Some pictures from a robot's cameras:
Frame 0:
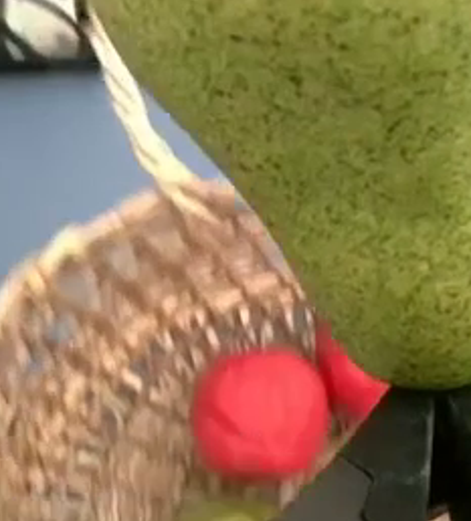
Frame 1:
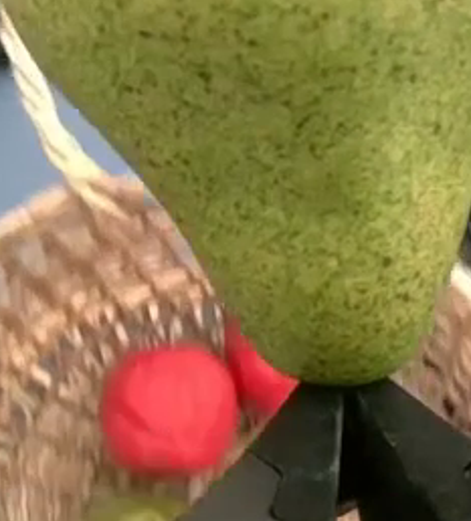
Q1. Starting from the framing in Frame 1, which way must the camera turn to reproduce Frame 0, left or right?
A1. left

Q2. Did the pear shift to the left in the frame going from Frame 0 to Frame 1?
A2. yes

